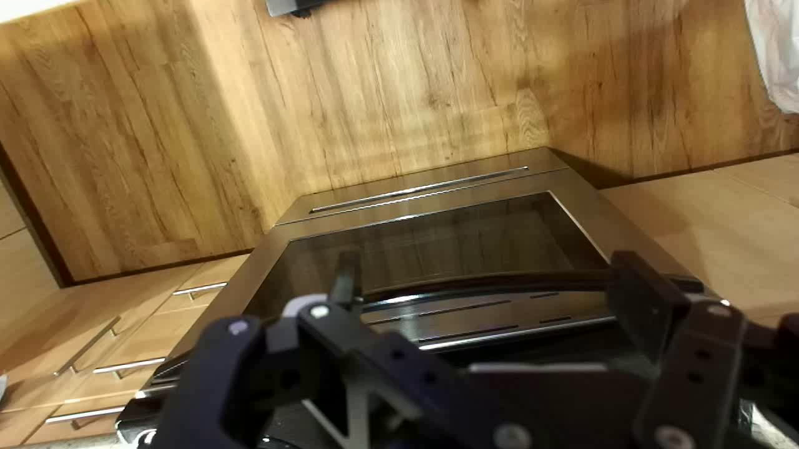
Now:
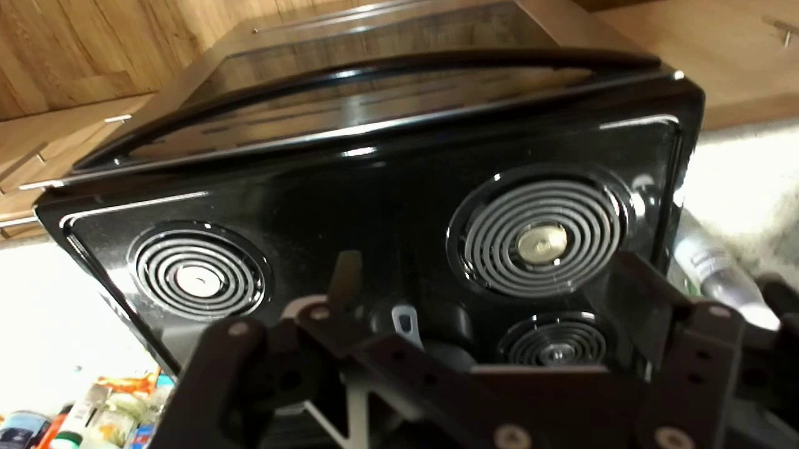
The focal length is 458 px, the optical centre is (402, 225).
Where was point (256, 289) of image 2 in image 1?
out of view
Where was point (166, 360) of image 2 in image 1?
out of view
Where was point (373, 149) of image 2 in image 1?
hidden
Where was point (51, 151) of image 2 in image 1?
[122, 325]
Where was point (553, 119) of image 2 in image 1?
[605, 346]
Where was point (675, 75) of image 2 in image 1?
[719, 303]
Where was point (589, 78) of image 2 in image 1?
hidden
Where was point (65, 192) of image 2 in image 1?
[146, 402]
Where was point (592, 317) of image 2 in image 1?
out of view
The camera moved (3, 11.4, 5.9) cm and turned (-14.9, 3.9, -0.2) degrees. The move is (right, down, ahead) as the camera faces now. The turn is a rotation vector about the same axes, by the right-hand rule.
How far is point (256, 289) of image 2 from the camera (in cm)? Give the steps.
Match in image 1: out of view, so can't triangulate
Depth ≈ 61.8 cm
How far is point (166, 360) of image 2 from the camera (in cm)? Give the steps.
Match in image 1: out of view, so can't triangulate
Depth ≈ 70.7 cm
